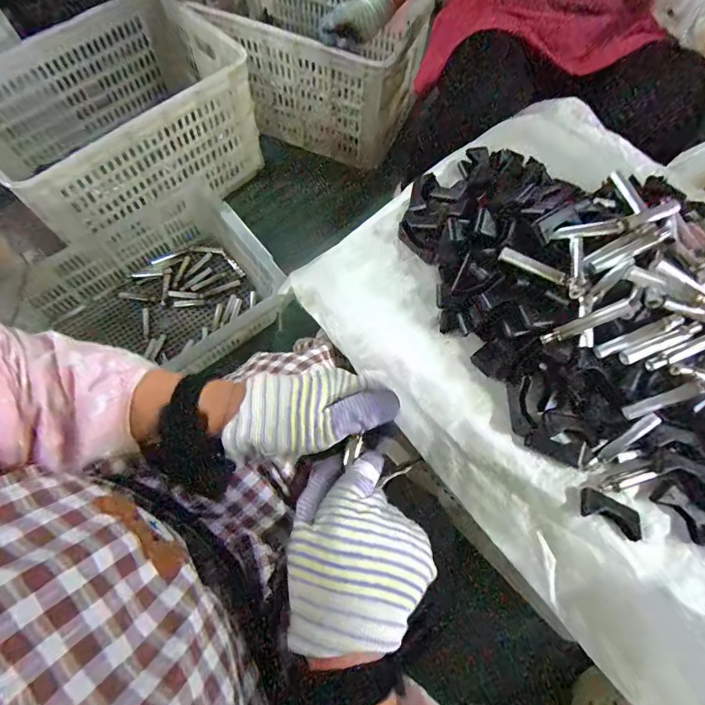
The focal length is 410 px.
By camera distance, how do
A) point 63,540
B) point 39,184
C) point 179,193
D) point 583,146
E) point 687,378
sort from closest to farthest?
point 63,540
point 687,378
point 583,146
point 39,184
point 179,193

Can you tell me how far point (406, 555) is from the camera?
250mm

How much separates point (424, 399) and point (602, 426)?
180 millimetres

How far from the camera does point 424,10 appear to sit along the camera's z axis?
891 mm

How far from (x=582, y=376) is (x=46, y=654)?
0.46 metres

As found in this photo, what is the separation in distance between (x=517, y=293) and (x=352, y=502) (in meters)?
0.30

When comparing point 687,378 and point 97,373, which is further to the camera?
point 687,378

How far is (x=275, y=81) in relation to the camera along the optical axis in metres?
1.00

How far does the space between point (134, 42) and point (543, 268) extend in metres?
1.13

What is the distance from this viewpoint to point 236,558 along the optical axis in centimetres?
37.0

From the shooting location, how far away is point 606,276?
421mm

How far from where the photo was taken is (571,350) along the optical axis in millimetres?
419

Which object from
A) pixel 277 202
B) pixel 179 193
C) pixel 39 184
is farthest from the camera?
pixel 277 202

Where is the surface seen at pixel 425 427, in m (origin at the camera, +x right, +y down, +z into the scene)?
(0.080, 0.083, 0.447)

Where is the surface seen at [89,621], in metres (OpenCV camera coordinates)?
(-0.134, 0.138, 0.208)

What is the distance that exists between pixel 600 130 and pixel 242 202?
2.735 feet

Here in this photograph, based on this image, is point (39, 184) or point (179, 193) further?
point (179, 193)

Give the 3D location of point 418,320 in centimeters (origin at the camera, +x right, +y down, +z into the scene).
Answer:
(7.8, -3.8, 47.9)

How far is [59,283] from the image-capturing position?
0.86 m

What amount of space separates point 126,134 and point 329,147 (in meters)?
0.54

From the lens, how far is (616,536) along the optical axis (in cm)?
39.7

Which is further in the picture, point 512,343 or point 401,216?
point 401,216

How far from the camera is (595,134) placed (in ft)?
1.99
